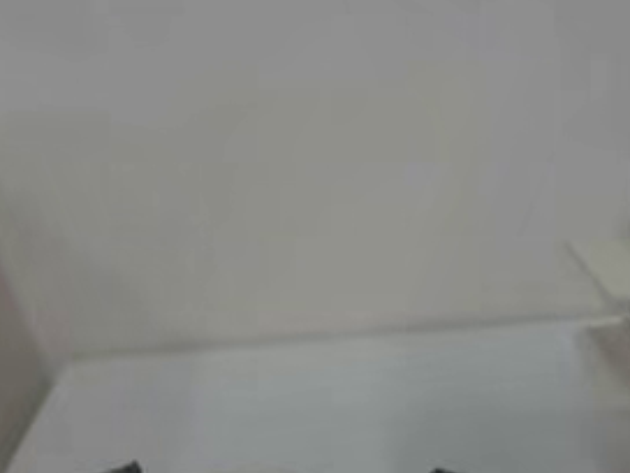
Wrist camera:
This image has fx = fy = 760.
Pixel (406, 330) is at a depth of 0.723 m.
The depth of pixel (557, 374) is 0.632 m.
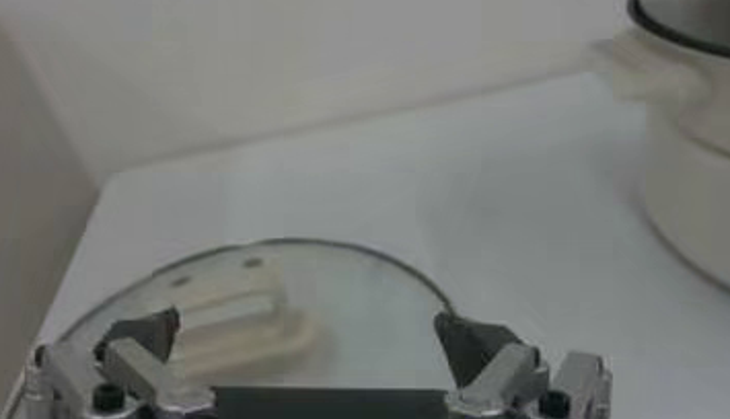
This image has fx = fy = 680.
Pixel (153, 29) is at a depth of 0.644 m.
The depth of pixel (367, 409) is 0.161 m.
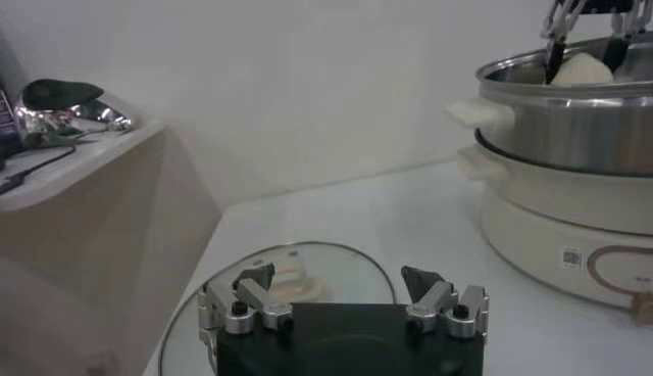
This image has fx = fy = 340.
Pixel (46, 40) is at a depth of 0.599 m.
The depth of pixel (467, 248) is 0.451 m.
